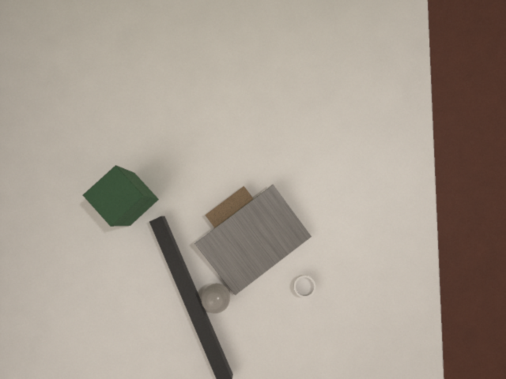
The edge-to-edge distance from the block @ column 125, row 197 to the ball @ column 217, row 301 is 140 mm.
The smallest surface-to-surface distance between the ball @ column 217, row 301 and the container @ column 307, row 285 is 89 mm.
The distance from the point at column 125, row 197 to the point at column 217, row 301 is 180 mm.
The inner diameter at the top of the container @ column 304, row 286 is 26 mm.
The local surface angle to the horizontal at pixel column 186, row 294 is 0°.
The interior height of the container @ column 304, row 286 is 9 mm.
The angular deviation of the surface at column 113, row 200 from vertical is 90°.
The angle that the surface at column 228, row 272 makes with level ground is 10°.
